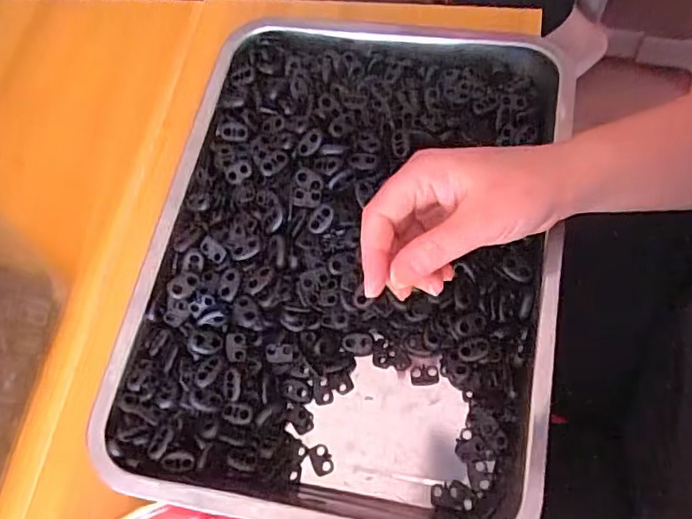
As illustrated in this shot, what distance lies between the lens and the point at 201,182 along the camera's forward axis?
41.5 centimetres

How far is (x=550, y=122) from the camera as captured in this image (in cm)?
42.1

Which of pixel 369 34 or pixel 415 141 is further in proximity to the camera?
pixel 369 34

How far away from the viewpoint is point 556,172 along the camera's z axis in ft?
0.96

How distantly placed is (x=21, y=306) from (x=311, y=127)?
0.792ft

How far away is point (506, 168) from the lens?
0.963 ft

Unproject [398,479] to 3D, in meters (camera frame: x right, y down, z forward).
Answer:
(0.032, 0.134, 0.350)

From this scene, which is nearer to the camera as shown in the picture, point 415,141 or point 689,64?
point 415,141

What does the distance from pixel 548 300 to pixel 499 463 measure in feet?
0.33

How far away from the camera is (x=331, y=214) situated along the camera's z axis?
37.0cm

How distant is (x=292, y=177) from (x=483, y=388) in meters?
0.18

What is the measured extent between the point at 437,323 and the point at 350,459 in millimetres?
101

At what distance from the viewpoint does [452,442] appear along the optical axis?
35.5cm

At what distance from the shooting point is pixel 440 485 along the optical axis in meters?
0.34

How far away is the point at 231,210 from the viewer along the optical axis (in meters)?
0.40

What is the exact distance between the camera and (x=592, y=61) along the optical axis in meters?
1.04

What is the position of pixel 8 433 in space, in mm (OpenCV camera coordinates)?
(-220, 114, 389)

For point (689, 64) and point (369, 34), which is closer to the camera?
point (369, 34)

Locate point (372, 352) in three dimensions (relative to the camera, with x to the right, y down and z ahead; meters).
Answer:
(0.018, 0.062, 0.378)

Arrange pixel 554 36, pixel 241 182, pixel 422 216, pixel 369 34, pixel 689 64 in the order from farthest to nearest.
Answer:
pixel 689 64 > pixel 554 36 > pixel 369 34 > pixel 241 182 > pixel 422 216

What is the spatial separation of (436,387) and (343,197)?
0.14 m

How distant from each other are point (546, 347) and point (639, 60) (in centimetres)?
97.3

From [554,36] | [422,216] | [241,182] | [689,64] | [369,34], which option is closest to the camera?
[422,216]
